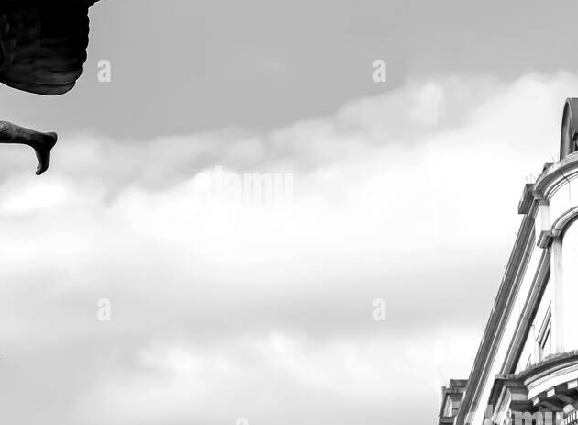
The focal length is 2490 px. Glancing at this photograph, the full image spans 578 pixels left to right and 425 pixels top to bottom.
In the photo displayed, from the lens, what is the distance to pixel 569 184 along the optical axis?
4091 centimetres

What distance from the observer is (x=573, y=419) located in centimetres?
4013

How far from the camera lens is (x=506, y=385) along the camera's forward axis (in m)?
41.6

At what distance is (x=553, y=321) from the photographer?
42607mm

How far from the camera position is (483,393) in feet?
185

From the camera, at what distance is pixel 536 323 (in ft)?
153

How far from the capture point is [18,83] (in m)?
13.6

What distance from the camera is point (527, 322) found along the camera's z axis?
47.7 metres

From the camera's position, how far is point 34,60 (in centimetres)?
1373
